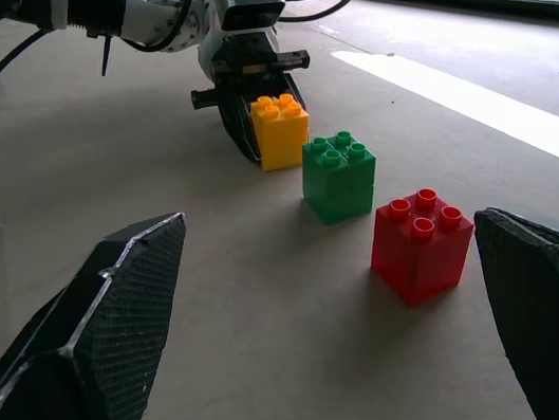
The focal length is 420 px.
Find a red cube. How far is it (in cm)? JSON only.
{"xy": [421, 244], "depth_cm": 17.1}
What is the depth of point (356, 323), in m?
0.177
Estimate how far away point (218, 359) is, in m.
0.166
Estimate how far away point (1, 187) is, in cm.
27.4
